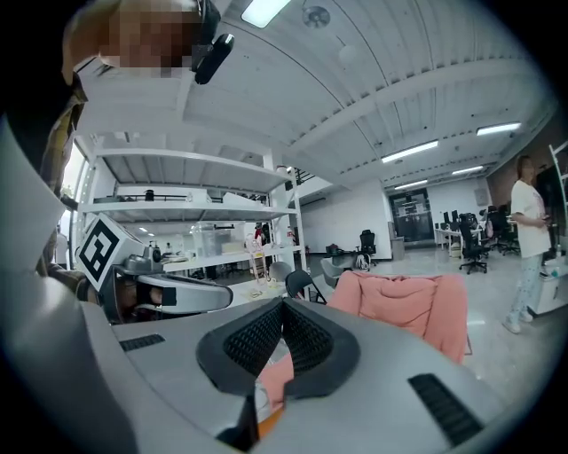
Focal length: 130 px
Can you tell me which is farther away, the spot at pixel (248, 119) or the spot at pixel (358, 135)?
=> the spot at pixel (358, 135)
Estimate the camera's range to the spot at pixel (345, 126). (in feet)
=> about 6.1 feet
From the camera's point of view, is the spot at pixel (317, 201) or the spot at pixel (348, 257) farther away?
=> the spot at pixel (317, 201)
Give me the range from the camera to the spot at pixel (197, 126). (in feet)
=> about 4.4 feet
how far away is the spot at pixel (197, 126) from the spot at pixel (332, 204)
(in feet)
=> about 15.7 feet
